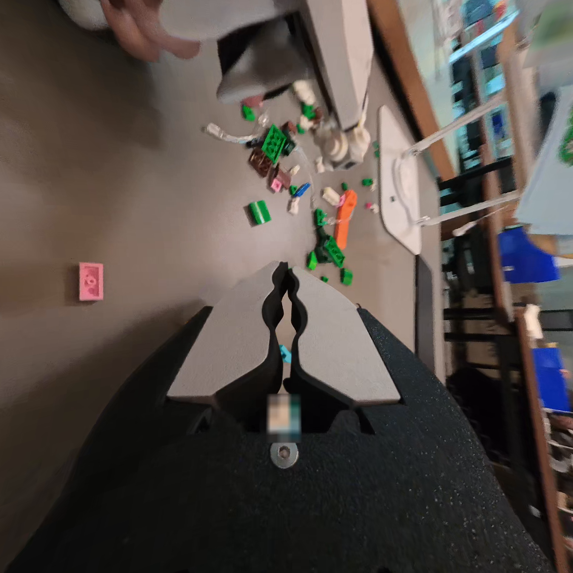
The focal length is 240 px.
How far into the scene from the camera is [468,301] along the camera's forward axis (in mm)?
3214

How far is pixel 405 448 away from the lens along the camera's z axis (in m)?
0.051

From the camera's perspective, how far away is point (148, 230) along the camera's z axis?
12.8 cm

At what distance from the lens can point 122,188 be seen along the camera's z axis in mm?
122

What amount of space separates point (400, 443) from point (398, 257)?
14.73 inches

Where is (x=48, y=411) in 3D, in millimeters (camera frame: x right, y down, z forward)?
(-93, 49, 94)

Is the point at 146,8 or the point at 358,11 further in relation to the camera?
the point at 146,8

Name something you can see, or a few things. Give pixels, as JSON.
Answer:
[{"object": "tiny green stud", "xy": [324, 279]}]

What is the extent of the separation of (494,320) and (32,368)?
6.368 ft

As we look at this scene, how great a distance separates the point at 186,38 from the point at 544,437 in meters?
1.676

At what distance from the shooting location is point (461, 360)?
10.956 feet

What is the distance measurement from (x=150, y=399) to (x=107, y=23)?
15.7 centimetres

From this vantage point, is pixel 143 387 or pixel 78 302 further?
pixel 78 302

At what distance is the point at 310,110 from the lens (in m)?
0.243

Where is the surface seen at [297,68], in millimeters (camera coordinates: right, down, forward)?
(5, -92, 102)

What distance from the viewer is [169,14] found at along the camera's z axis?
79 mm

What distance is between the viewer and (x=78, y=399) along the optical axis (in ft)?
0.331

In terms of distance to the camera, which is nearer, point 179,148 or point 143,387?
point 143,387
